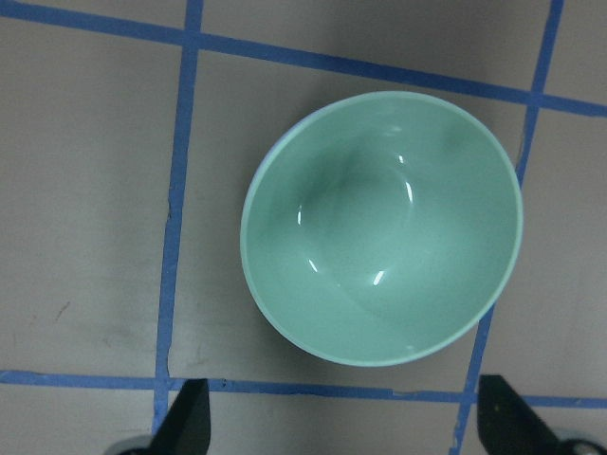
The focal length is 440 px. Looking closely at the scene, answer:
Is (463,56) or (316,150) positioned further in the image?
(463,56)

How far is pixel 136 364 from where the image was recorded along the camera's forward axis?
1.038ft

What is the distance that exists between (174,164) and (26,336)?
15.8 cm

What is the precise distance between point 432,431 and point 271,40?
325 mm

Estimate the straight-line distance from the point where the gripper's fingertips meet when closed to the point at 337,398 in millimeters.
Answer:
199

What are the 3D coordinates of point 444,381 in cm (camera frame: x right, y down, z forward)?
(11.1, 12.3, 35.4)

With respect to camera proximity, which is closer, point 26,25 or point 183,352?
point 26,25

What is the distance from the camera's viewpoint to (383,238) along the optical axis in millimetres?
310

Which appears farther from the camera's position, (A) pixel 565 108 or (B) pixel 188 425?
(A) pixel 565 108

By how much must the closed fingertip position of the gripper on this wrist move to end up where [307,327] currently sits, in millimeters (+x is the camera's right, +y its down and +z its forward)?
(-11, 1, 101)

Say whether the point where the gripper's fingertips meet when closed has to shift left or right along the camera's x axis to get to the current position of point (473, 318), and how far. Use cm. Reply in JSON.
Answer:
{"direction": "right", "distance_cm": 8.4}

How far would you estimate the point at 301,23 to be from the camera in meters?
0.28

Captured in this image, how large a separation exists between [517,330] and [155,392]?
0.28 meters

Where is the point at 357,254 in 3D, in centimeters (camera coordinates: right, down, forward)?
(3.6, 1.8, 31.1)

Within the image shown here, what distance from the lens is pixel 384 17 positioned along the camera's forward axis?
29.1 cm

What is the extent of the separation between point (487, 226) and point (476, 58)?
0.412 feet

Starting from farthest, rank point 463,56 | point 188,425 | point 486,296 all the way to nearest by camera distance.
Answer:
1. point 463,56
2. point 486,296
3. point 188,425

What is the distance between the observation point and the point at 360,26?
290mm

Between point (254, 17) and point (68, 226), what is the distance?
0.598ft

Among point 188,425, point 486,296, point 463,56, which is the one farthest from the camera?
point 463,56

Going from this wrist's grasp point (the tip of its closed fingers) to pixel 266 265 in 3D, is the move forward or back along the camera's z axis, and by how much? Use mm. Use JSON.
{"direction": "forward", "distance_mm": 108}

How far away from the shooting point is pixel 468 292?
10.41 inches

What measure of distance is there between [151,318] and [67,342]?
0.06m

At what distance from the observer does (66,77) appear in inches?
10.72

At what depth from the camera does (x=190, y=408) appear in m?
0.13

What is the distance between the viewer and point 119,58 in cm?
27.4

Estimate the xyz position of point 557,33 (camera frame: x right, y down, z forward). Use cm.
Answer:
(17.7, -13.8, 30.9)
